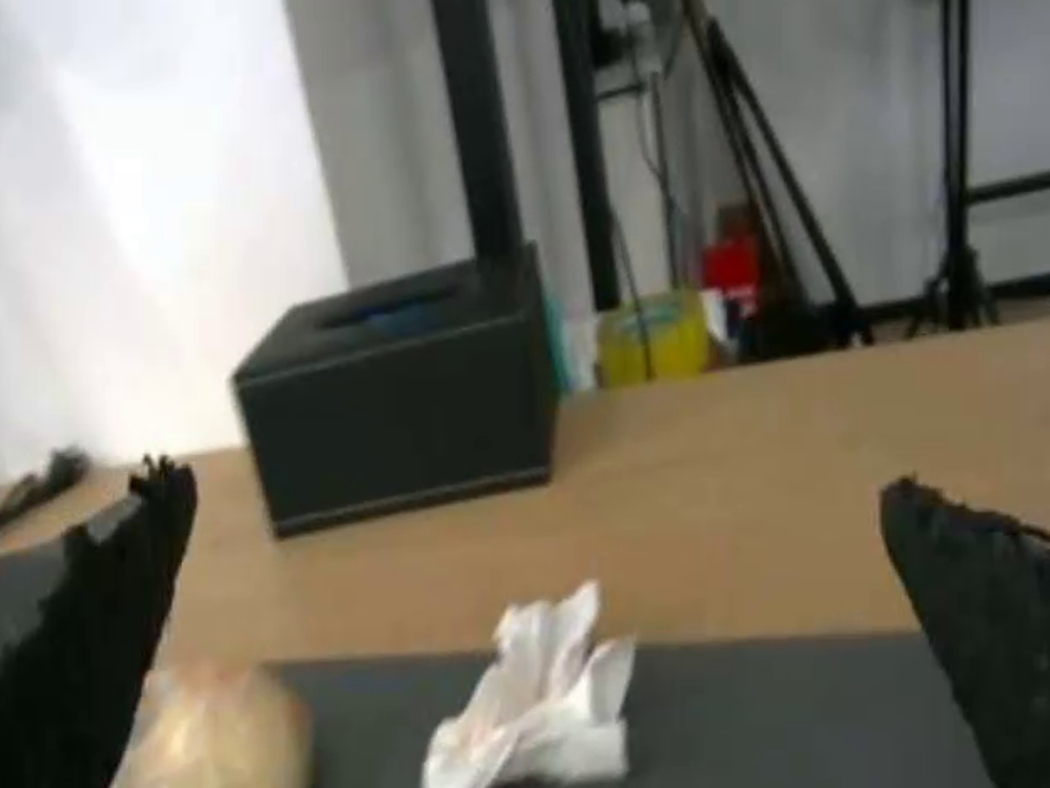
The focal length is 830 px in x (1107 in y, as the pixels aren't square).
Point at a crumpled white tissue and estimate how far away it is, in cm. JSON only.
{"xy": [534, 719], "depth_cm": 33.9}
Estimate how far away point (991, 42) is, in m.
2.372
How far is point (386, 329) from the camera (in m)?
0.537
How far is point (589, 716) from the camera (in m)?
0.334
